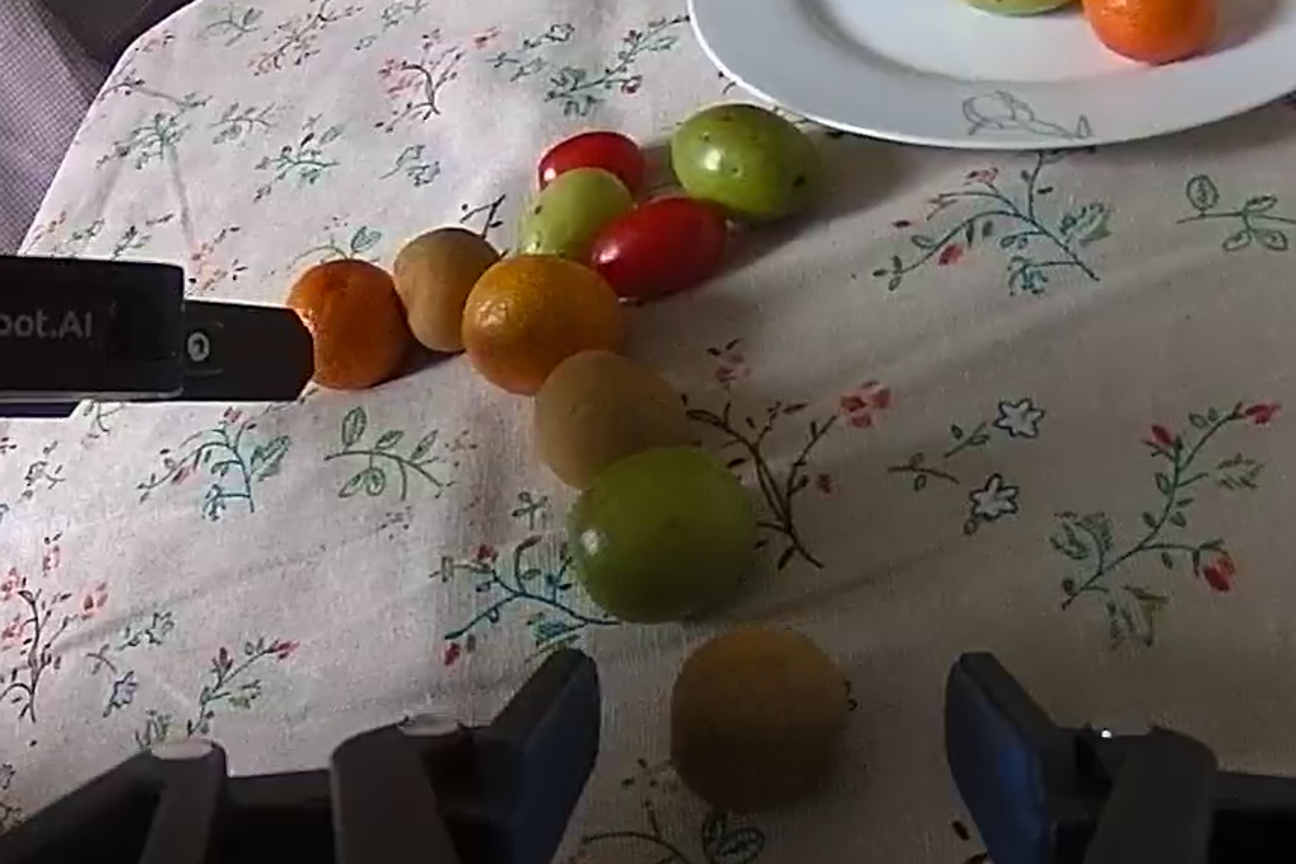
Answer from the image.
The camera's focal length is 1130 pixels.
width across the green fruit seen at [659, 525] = 32 mm
